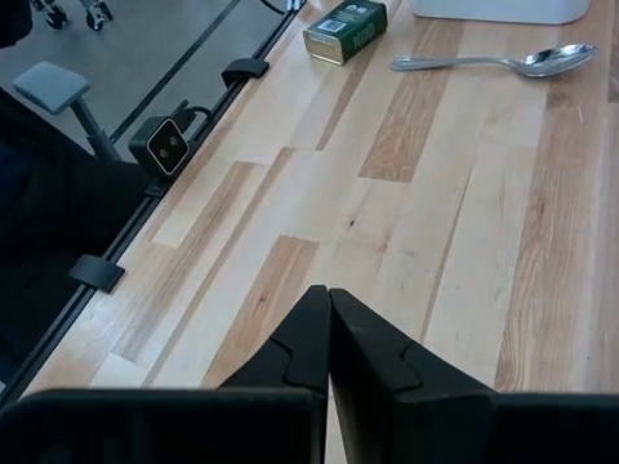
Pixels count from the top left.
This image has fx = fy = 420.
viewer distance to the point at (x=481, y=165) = 0.346 m
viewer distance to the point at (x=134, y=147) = 0.390 m
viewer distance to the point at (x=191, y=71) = 2.424 m
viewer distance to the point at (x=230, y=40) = 2.545 m
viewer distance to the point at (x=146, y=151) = 0.390 m
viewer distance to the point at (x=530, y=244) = 0.294 m
